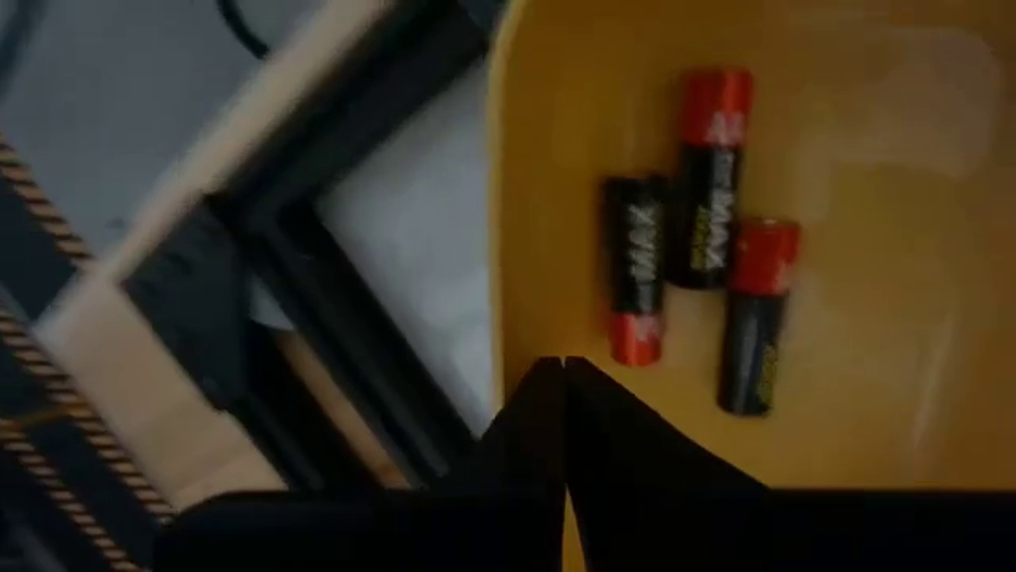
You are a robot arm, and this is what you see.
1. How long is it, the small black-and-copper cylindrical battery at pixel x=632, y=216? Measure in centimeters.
Approx. 5 centimeters.
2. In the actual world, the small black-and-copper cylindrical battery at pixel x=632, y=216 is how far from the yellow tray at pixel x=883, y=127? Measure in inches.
Approx. 2 inches.
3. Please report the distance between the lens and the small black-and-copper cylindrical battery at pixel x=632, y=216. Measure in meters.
Approx. 0.12 meters.
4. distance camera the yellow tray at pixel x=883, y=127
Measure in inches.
Approx. 4 inches.
